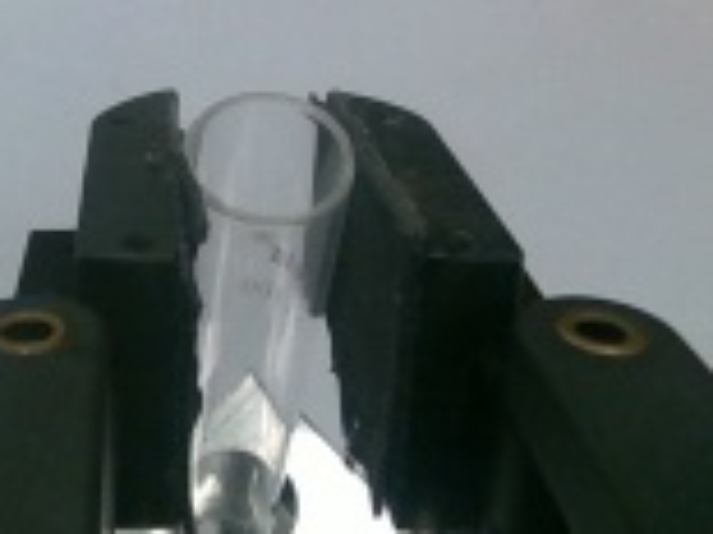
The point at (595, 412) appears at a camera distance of 7.0 centimetres.
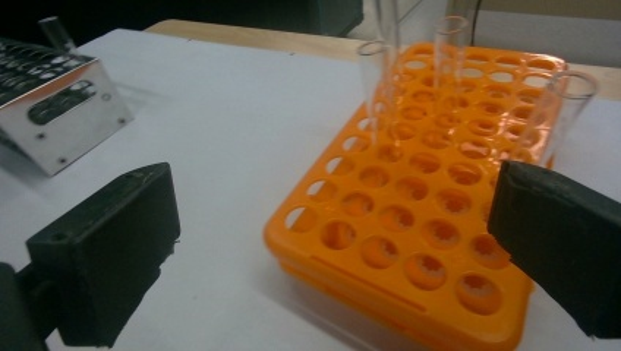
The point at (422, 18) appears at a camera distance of 213.4 centimetres.
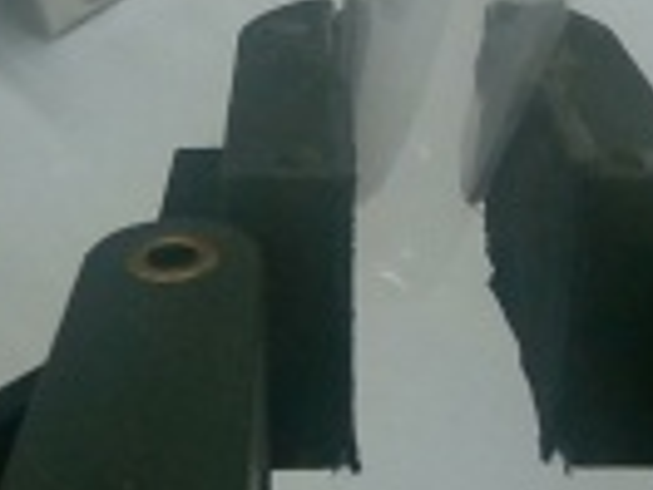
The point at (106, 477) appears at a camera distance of 5.8 centimetres.
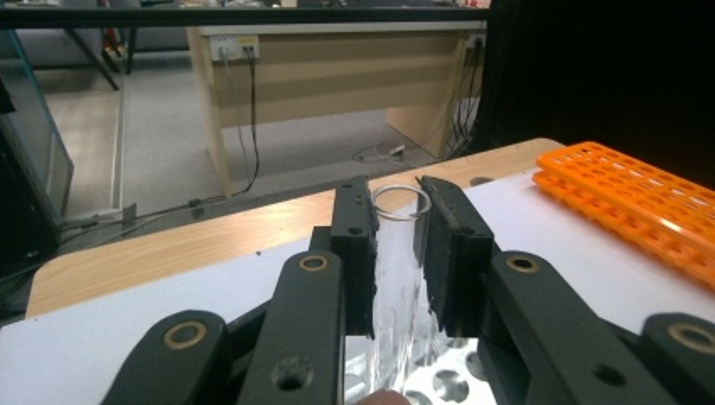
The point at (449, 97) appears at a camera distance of 185.4 centimetres.
